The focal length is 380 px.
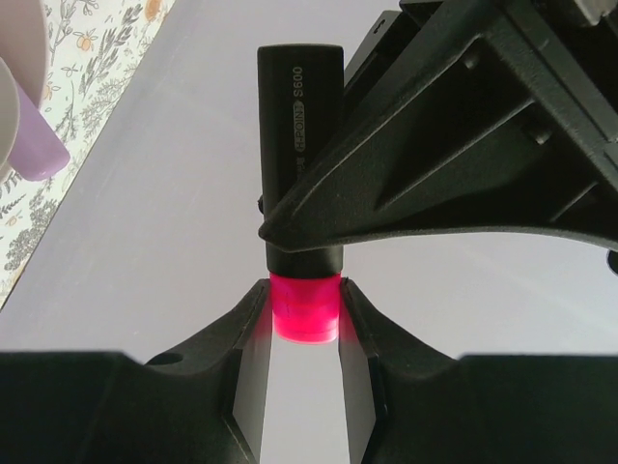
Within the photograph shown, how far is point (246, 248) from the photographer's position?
470 millimetres

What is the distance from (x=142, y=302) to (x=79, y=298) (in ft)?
0.23

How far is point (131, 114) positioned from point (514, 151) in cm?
45.8

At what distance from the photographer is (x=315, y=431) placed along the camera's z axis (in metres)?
0.47

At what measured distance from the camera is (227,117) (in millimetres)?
472

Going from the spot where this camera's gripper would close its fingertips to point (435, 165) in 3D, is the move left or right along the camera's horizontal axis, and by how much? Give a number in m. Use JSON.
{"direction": "right", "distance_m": 0.037}

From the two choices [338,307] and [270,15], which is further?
[270,15]

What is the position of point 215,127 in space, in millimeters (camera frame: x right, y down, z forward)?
(-116, -135, 470)

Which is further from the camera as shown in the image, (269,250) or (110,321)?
(110,321)

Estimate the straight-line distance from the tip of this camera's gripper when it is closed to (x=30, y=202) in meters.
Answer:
0.34

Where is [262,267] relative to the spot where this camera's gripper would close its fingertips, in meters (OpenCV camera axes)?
(-0.057, 0.019, 0.322)

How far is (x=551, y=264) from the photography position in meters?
0.51

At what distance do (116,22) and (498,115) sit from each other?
38.2cm

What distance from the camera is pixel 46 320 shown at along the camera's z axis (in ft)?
1.43

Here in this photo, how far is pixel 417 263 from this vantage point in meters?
0.49

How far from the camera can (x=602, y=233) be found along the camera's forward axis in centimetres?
11.3

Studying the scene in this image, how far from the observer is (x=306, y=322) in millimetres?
137

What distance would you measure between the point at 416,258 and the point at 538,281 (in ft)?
0.57

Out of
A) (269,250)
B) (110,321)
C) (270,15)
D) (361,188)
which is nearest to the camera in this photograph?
(361,188)

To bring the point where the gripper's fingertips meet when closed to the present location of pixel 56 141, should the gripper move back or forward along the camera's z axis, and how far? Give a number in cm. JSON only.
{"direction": "forward", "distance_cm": 2.2}

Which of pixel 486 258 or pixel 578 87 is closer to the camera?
pixel 578 87

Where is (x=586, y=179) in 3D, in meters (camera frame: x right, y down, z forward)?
(0.080, -0.016, 0.108)

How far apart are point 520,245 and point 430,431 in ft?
1.76

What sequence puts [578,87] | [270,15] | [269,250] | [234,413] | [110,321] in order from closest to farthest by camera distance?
[234,413] < [578,87] < [269,250] < [110,321] < [270,15]

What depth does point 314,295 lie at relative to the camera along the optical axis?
5.25 inches

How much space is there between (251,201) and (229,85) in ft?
0.48

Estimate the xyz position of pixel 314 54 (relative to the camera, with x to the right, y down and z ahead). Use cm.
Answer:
(0.1, -5.2, 10.9)
